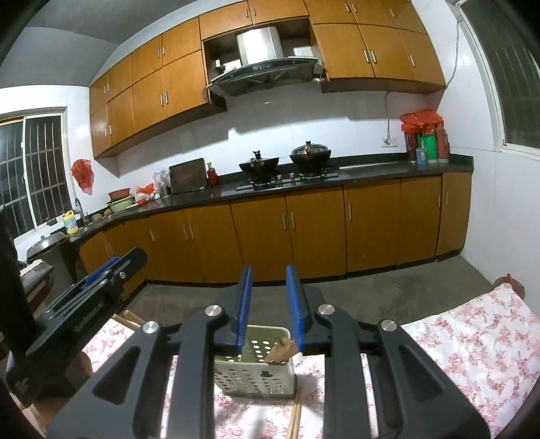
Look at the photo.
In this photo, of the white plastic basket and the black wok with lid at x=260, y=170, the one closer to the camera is the white plastic basket.
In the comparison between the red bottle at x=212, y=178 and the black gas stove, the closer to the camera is the black gas stove.
